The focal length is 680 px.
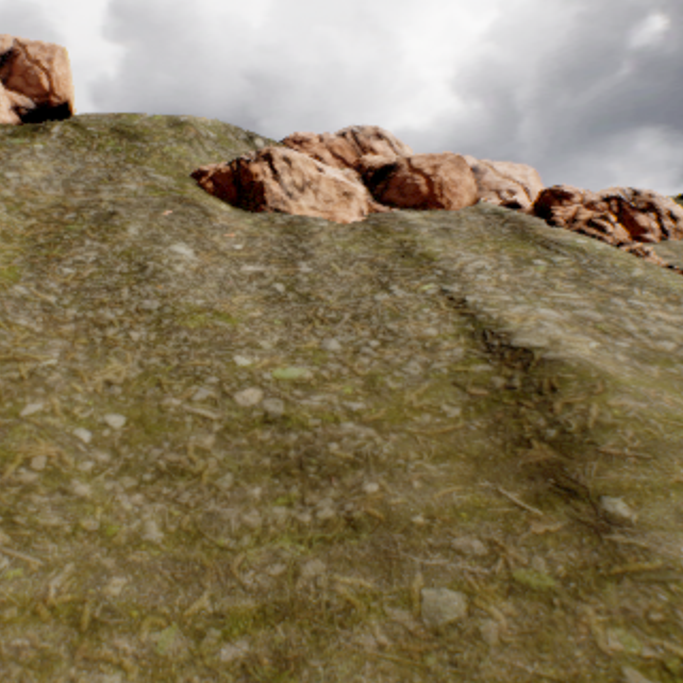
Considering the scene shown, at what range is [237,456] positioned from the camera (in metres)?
26.3

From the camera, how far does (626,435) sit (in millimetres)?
25608

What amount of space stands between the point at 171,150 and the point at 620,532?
59581mm

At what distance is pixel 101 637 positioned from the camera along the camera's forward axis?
18.5 m

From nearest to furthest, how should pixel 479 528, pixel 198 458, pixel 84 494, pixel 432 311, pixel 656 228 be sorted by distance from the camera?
pixel 479 528 < pixel 84 494 < pixel 198 458 < pixel 432 311 < pixel 656 228

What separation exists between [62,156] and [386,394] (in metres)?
47.6

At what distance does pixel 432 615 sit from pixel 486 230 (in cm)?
3606

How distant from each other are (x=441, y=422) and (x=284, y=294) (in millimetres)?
15722

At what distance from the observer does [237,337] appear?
115 feet

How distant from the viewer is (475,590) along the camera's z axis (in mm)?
19895

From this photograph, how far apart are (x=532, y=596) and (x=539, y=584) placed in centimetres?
52

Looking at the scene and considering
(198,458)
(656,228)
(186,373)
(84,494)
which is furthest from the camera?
(656,228)

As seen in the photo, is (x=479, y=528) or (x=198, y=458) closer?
(x=479, y=528)

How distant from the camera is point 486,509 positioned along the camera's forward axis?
2292 cm

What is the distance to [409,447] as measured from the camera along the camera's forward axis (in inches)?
1039

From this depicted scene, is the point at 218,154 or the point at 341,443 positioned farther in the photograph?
the point at 218,154

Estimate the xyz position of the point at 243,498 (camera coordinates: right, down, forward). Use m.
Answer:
(-3.45, 5.17, 24.07)

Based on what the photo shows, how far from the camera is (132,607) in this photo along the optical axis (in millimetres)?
19484

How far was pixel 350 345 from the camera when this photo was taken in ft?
113

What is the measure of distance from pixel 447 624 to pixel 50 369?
20.5 meters

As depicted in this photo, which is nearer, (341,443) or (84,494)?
(84,494)

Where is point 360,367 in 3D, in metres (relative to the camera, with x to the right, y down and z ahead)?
(0.74, 0.97, 32.50)

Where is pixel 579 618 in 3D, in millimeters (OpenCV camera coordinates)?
(5704, 6569, 18787)
